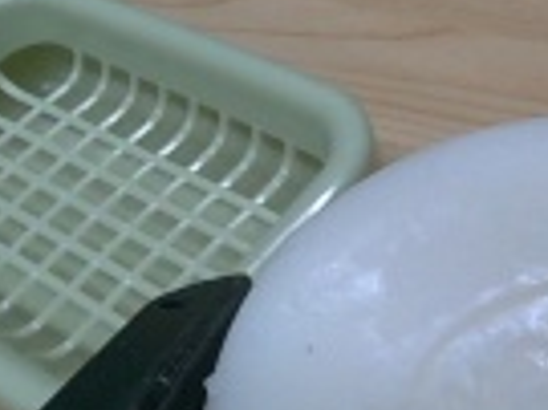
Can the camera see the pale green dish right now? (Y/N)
Y.
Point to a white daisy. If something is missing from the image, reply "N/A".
N/A
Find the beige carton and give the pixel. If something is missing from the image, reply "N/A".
N/A
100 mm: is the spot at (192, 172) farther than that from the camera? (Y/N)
Y.
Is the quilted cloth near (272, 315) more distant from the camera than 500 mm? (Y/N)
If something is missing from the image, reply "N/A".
N/A
